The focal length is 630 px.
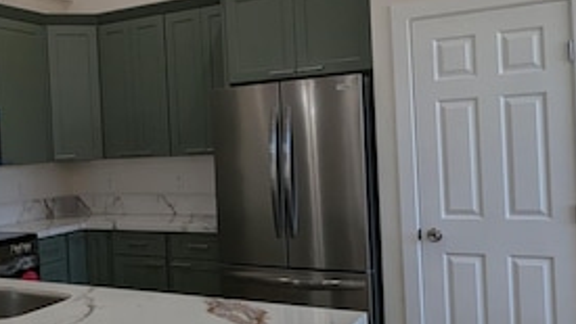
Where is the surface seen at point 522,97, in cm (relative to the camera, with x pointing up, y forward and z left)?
(32, 328, -112)

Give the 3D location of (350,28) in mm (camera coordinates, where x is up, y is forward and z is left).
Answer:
(786, 3752, -347)

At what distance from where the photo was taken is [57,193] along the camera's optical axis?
16.4 ft

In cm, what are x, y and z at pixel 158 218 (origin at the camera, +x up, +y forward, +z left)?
(-44, 477, 102)

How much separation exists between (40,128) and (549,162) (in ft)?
10.7

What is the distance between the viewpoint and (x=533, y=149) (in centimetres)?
328

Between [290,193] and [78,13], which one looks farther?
[78,13]

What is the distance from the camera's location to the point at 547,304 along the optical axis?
330 cm

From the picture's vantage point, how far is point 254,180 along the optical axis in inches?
148

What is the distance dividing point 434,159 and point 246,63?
4.35ft

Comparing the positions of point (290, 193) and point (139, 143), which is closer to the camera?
point (290, 193)

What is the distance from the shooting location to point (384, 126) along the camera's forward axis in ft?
11.6

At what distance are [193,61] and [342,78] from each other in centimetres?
139

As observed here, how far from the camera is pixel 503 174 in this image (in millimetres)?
3339

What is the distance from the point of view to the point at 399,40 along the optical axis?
3468mm

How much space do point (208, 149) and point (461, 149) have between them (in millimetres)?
1822

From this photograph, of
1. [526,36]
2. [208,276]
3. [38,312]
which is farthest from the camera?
[208,276]

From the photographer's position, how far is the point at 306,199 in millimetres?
3626

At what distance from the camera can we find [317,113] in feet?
11.7

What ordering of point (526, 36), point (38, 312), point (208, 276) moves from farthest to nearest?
point (208, 276)
point (526, 36)
point (38, 312)

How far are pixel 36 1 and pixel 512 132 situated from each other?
3.65m

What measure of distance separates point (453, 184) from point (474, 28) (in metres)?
0.81

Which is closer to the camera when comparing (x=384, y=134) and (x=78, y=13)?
(x=384, y=134)
